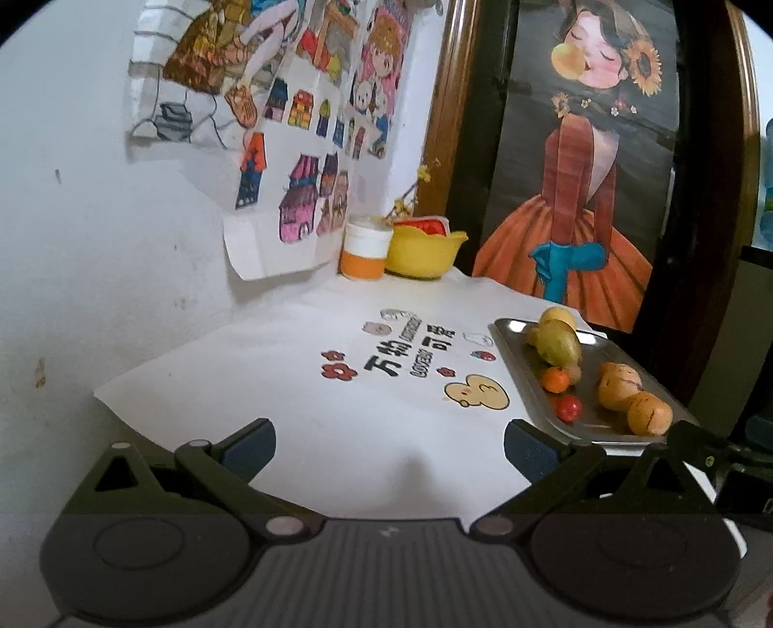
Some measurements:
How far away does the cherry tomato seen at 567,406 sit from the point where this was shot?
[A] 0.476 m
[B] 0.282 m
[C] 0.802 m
B
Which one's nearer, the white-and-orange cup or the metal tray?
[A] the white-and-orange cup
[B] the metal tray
B
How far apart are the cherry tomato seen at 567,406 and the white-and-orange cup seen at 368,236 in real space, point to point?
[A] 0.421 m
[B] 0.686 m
A
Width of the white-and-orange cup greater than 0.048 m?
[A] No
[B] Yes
B
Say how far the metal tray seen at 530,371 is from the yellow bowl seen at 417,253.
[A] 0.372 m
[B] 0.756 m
A
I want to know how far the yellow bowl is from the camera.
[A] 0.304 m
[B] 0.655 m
B
